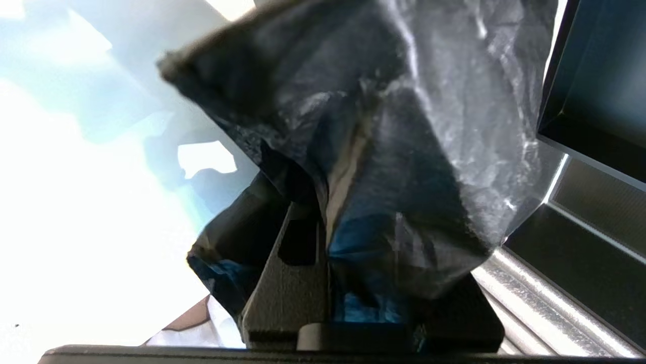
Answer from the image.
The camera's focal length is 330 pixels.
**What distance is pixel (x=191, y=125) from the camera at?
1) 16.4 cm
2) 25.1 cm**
2) 25.1 cm

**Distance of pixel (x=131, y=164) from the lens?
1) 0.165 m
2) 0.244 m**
2) 0.244 m

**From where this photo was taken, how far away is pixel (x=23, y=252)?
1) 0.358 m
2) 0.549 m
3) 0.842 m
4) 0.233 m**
4) 0.233 m

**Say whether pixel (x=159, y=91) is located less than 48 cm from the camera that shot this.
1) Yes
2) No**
1) Yes

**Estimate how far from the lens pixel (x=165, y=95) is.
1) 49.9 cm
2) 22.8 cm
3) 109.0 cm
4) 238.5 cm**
2) 22.8 cm

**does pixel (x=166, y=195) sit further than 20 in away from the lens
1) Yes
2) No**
2) No

